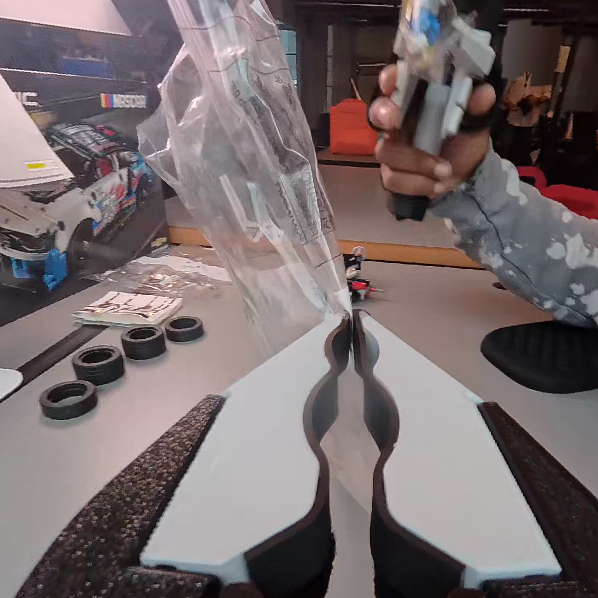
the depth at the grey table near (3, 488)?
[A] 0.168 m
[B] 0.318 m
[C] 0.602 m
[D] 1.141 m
B
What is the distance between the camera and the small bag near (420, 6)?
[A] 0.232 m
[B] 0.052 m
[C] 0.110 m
A
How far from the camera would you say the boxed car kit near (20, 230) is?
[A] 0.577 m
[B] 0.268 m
A
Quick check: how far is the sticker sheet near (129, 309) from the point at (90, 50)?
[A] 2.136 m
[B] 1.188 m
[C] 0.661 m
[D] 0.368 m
D
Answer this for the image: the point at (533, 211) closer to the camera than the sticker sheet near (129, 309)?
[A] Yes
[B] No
A
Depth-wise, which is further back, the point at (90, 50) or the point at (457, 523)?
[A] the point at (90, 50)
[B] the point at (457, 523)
A
